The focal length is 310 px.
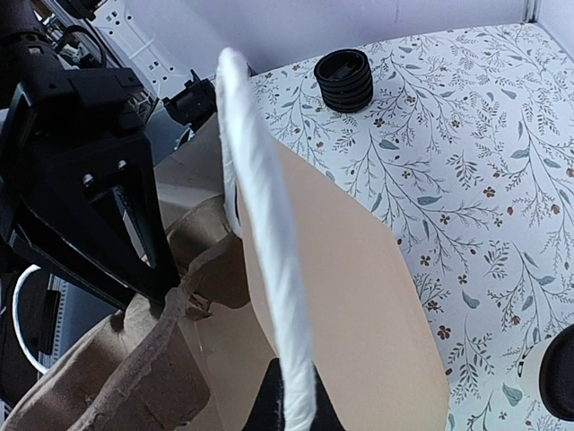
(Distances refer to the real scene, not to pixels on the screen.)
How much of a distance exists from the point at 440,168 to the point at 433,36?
0.34 meters

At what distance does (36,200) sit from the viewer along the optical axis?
0.287ft

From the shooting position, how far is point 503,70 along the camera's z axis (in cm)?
42.6

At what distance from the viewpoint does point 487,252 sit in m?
0.33

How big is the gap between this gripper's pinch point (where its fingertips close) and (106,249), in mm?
83

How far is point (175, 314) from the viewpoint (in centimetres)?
11.4

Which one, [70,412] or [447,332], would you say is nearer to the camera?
[70,412]

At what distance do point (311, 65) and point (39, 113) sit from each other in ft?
1.96

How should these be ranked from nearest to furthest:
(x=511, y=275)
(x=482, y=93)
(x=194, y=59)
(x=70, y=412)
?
1. (x=70, y=412)
2. (x=511, y=275)
3. (x=482, y=93)
4. (x=194, y=59)

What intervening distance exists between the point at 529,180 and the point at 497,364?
25.2cm

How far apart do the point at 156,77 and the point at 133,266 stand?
420 millimetres

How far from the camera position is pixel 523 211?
1.074 ft

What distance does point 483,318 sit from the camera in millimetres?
298

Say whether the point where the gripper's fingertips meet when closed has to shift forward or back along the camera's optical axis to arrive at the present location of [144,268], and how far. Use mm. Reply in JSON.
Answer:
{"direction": "forward", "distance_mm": 25}

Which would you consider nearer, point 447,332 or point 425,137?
point 447,332

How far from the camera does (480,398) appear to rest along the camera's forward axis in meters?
0.26

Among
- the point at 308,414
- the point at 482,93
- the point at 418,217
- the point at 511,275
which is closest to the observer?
the point at 308,414

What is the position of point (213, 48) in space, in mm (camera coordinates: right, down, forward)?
(-180, -392, 643)

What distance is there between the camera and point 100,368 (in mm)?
120

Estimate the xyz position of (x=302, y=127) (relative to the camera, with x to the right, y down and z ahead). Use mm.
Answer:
(25, -149, 521)

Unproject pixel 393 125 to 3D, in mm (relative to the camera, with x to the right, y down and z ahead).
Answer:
(168, -141, 458)

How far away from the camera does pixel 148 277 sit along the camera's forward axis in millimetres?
119

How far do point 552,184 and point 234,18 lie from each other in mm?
677

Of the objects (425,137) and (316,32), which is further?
(316,32)

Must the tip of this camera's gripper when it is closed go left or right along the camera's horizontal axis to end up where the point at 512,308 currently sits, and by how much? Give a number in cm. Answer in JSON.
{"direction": "right", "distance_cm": 26.7}

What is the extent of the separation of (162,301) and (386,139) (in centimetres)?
41.7

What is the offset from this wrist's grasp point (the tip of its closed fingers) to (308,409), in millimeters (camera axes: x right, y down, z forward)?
(3, -5, -30)
